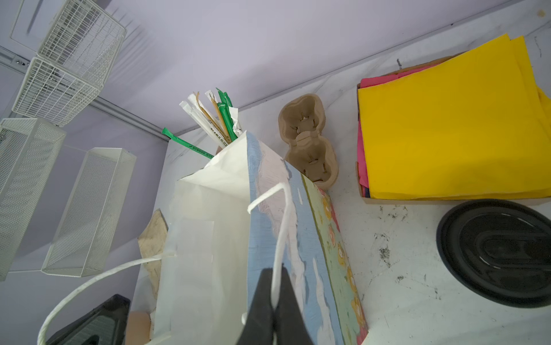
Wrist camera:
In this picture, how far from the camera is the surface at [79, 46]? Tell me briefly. The surface at [79, 46] is at a depth of 454 millimetres.
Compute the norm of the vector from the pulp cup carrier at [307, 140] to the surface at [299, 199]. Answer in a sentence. Taking depth into account, the pulp cup carrier at [307, 140] and the surface at [299, 199] are 195 millimetres apart.
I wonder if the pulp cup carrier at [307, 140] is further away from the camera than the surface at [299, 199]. yes
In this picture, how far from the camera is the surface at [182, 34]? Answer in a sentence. In this image, the depth of the surface at [182, 34] is roughly 435 millimetres.
